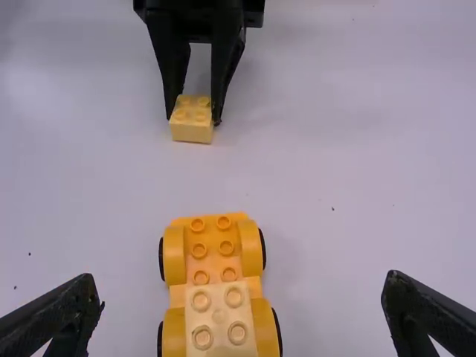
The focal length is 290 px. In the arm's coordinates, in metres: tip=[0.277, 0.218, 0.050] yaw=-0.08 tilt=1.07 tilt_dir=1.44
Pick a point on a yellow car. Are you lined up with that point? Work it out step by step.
Yellow car: at (212, 256)
Going straight down, the gripper lands at: (233, 317)
Gap right in the image: about -0.011 m
Gap up in the image: about 0.036 m
Image right, in the arm's axes = (cos(yaw), sin(yaw)) = (cos(-0.08), sin(-0.08)) = (0.997, -0.080)
Image up, in the arm's axes = (-sin(yaw), cos(yaw)) = (0.080, 0.997)
Move = gap right * image right + gap up * image up = -0.011 * (0.997, -0.080) + 0.036 * (0.080, 0.997) = (-0.008, 0.037) m
Goal = tip + move = (0.277, 0.218) + (-0.008, 0.037) = (0.269, 0.255) m
Distance to move = sqrt((-0.008)^2 + 0.037^2) = 0.038 m
Lined up (within 0.02 m)? 0.038 >= 0.02, so no
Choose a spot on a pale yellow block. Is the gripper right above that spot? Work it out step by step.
Pale yellow block: at (190, 122)
Going straight down, the gripper lands at: (233, 317)
Gap right in the image: about -0.032 m
Gap up in the image: about 0.142 m
Image right, in the arm's axes = (cos(yaw), sin(yaw)) = (cos(-0.08), sin(-0.08)) = (0.997, -0.080)
Image up, in the arm's axes = (-sin(yaw), cos(yaw)) = (0.080, 0.997)
Move = gap right * image right + gap up * image up = -0.032 * (0.997, -0.080) + 0.142 * (0.080, 0.997) = (-0.021, 0.144) m
Goal = tip + move = (0.277, 0.218) + (-0.021, 0.144) = (0.256, 0.362) m
Distance to move = sqrt((-0.021)^2 + 0.144^2) = 0.146 m
Lined up (within 0.02 m)? 0.146 >= 0.02, so no
